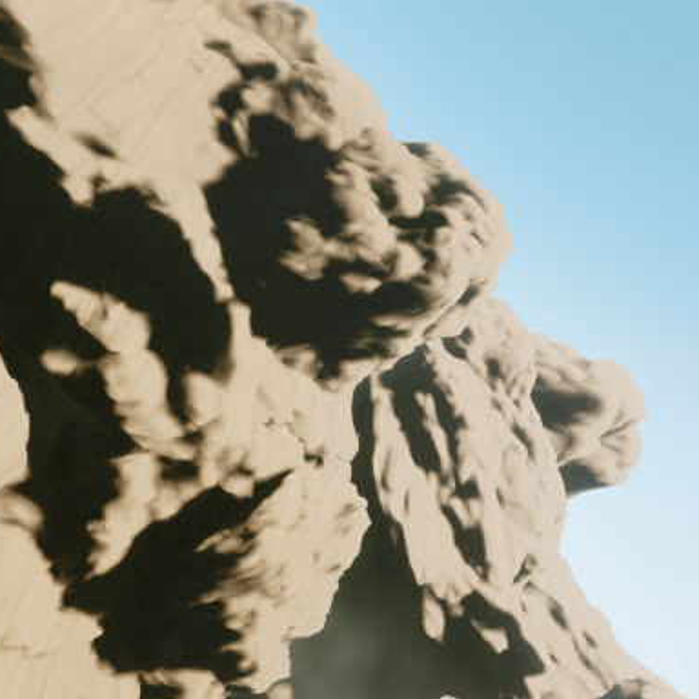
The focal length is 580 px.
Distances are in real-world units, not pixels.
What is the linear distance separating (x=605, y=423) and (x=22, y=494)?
73261 mm

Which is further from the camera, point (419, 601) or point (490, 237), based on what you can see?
point (419, 601)

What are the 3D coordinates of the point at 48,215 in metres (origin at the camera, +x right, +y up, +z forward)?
(-15.14, 6.73, 26.95)

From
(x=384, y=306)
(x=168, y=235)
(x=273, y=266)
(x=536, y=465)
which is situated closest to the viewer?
(x=168, y=235)

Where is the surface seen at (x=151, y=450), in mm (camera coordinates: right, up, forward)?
(-9407, -4707, 27090)

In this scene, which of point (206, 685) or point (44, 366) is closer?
point (44, 366)

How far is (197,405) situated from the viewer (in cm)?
2840

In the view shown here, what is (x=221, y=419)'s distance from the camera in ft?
95.0

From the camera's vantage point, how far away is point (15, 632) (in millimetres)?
23104

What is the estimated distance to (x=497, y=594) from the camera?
1956 inches

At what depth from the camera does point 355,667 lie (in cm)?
4499

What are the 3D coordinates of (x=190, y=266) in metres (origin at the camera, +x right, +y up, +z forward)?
(-8.40, 4.40, 29.42)

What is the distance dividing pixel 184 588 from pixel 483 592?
2751cm

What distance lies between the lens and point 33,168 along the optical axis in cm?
2600

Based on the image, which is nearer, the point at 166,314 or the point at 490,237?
the point at 166,314

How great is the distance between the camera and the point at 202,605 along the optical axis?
30.8 meters

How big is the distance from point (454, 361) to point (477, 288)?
1793cm

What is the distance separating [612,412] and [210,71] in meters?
67.7

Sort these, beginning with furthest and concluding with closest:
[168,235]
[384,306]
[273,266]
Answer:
[384,306], [273,266], [168,235]

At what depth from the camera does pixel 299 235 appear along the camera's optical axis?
104 ft

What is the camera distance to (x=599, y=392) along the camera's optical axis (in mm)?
79382

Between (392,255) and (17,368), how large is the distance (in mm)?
21335

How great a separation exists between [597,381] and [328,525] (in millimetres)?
56726
